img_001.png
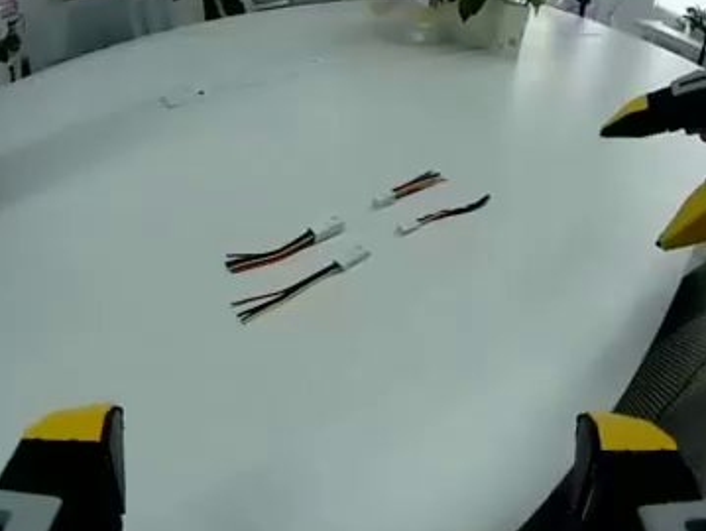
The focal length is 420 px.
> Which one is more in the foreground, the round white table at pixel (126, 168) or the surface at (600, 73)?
round white table at pixel (126, 168)
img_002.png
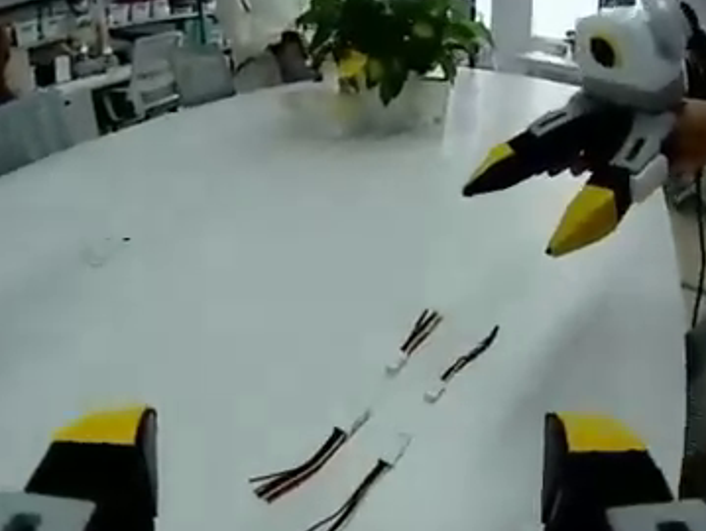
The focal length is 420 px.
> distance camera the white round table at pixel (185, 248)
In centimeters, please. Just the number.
44.5
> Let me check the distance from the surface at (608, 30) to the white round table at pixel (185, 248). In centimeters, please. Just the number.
45.3
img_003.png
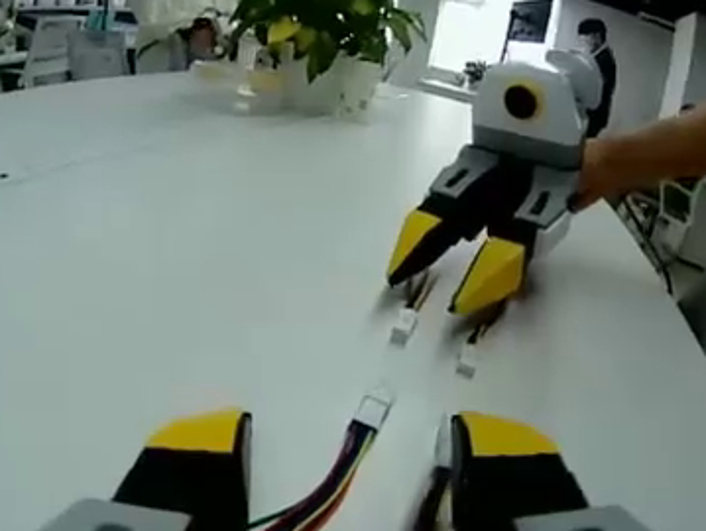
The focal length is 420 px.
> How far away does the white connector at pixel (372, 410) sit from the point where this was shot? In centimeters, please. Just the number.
16.4
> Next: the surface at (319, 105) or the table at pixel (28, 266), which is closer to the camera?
table at pixel (28, 266)
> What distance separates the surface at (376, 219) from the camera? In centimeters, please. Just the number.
34.1
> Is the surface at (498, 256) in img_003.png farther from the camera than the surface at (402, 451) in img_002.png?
no
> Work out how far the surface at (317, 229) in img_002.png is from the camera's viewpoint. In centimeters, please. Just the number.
47.8
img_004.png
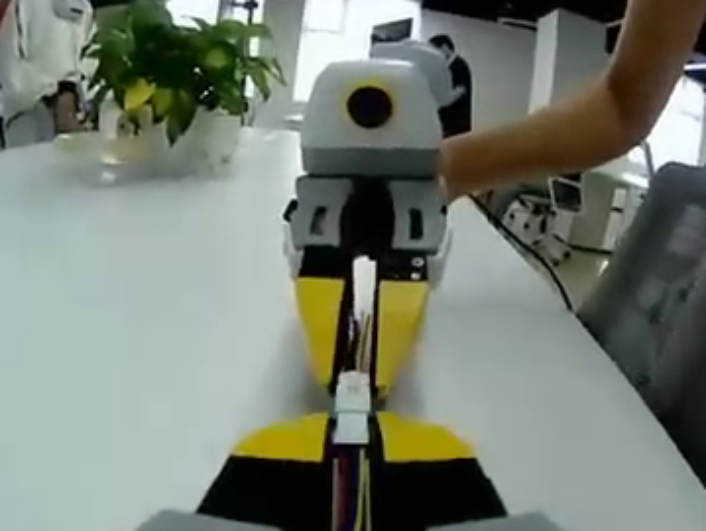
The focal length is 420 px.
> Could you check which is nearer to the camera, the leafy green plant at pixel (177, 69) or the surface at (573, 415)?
surface at (573, 415)
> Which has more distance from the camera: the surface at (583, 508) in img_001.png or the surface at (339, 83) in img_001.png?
surface at (339, 83) in img_001.png
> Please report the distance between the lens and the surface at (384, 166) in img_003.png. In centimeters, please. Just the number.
49.5
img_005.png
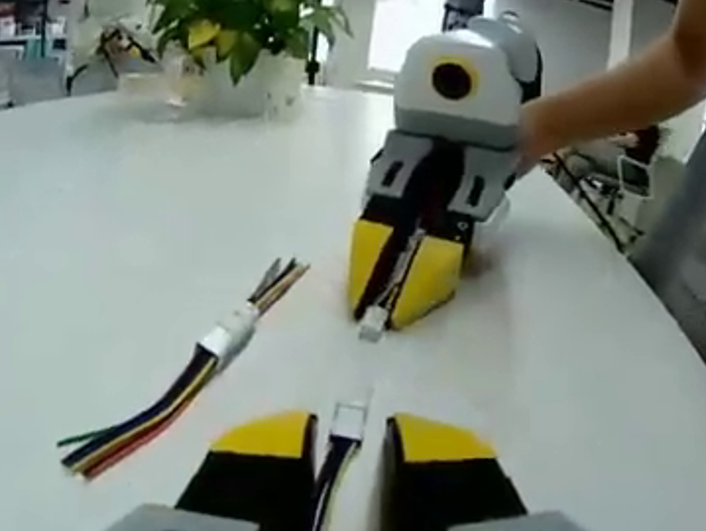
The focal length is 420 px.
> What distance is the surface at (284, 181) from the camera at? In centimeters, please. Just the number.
37.4
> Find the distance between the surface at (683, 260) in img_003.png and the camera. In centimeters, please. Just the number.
294.0
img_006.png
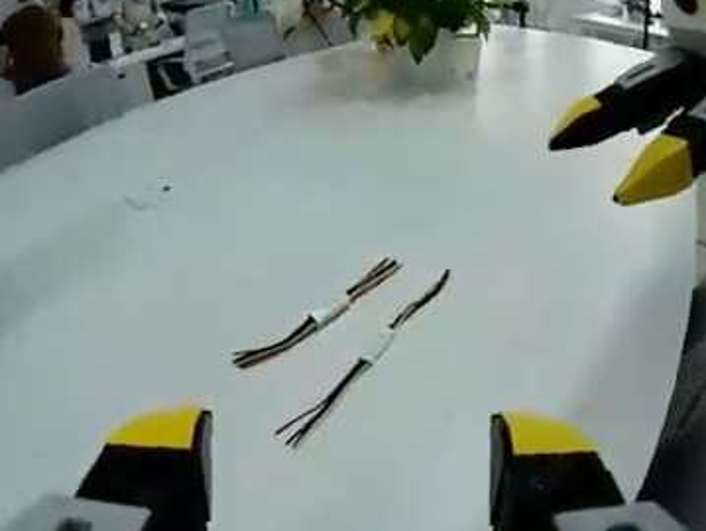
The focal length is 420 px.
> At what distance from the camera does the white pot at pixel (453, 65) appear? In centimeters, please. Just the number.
72.1
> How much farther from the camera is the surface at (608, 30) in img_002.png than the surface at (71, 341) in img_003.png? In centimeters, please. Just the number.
4.2
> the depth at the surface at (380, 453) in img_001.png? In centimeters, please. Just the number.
19.1
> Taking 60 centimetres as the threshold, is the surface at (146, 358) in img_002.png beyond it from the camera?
no
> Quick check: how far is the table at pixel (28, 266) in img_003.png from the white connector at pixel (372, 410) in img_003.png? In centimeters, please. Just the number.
20.8
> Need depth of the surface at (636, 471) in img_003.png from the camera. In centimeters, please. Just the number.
13.8
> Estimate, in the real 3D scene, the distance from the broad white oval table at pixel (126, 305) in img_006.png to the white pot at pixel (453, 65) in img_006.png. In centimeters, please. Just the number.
69.7
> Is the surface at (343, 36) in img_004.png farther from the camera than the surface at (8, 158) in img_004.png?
yes
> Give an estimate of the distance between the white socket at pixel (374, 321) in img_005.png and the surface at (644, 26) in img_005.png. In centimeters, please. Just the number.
517.0
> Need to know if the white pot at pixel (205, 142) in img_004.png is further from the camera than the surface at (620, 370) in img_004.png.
yes
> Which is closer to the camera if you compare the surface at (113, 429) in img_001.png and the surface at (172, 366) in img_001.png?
surface at (113, 429) in img_001.png
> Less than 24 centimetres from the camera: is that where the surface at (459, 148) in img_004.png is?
no
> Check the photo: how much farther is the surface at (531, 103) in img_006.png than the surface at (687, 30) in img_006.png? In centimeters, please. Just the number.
51.2
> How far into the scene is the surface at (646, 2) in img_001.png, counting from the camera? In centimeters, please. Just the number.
310.3
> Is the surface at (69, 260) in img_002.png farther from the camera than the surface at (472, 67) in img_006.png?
no
